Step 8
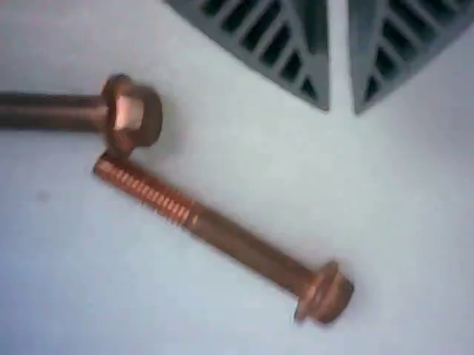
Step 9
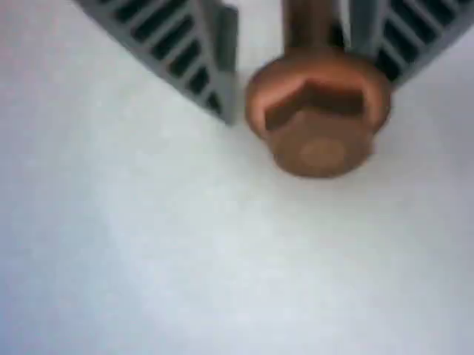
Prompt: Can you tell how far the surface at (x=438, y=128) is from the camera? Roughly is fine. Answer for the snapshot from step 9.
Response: about 11 cm

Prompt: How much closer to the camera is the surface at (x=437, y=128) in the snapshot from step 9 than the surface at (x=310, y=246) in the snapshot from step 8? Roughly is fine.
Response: 7 cm

